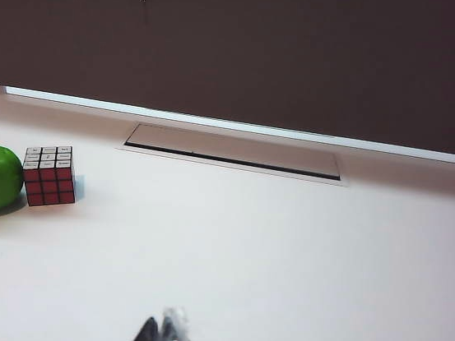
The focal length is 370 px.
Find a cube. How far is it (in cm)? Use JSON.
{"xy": [48, 165], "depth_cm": 47.0}
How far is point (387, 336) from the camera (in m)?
0.37
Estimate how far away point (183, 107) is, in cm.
72.9
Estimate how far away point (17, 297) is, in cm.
37.0
